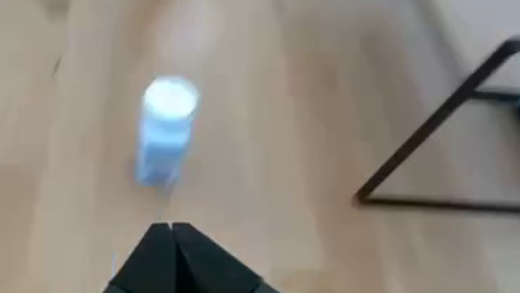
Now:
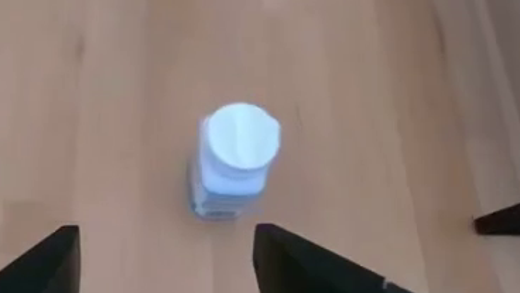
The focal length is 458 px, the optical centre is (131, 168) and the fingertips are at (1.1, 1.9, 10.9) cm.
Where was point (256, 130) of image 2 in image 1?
[179, 89]
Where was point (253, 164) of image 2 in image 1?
[178, 114]
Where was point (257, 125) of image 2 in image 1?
[180, 86]
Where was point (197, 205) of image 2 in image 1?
[140, 173]
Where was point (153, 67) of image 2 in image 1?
[113, 77]
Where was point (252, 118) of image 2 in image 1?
[177, 83]
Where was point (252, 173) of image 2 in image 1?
[177, 123]
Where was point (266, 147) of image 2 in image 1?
[186, 101]
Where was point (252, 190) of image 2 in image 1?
[180, 140]
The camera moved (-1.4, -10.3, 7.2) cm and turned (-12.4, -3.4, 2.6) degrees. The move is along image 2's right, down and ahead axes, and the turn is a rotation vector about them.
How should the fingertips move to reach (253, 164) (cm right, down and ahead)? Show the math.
In image 1: (178, 114)
Lens distortion: small
With the camera's turn undone = (178, 114) rotated by (12.4, 3.4, -2.6) degrees = (204, 5)
Shift in y = 5 - 164 = -159 px
Pixels from centre = 5 - 168 = -163 px
Depth = (focal length * move down - pixels from centre * move ahead) / shift = (458 * (-10.3) - (-163) * 7.2) / (-159) = (-4717.4 - (-1173.6)) / (-159) = -3543.8 / (-159) = 22.3 cm
Right of the camera = (x - centre x) * depth / focal length = (253 - 131) * 22.3 / 458 = 5.9 cm
Down from the camera = (y - centre y) * depth / focal length = (164 - 168) * 22.3 / 458 = -0.2 cm
From the fingertips = (right, down, depth) - fingertips = (5.9, -0.2, 22.3) - (1.1, 1.9, 10.9) = (4.8, -2.1, 11.4) cm
If I closed now, would that point be between the fingertips? no
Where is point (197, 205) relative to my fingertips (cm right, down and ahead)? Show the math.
In image 1: (140, 173)
Lens distortion: small
With the camera's turn undone = (140, 173) rotated by (12.4, 3.4, -2.6) degrees = (166, 71)
Shift in y = 71 - 205 = -134 px
Pixels from centre = 71 - 168 = -97 px
Depth = (focal length * move down - pixels from centre * move ahead) / shift = (458 * (-10.3) - (-97) * 7.2) / (-134) = (-4717.4 - (-698.4)) / (-134) = -4019 / (-134) = 30.0 cm
Right of the camera = (x - centre x) * depth / focal length = (197 - 131) * 30.0 / 458 = 4.3 cm
Down from the camera = (y - centre y) * depth / focal length = (205 - 168) * 30.0 / 458 = 2.4 cm
From the fingertips = (right, down, depth) - fingertips = (4.3, 2.4, 30.0) - (1.1, 1.9, 10.9) = (3.2, 0.5, 19.1) cm
If I closed now, would that point be between the fingertips? no
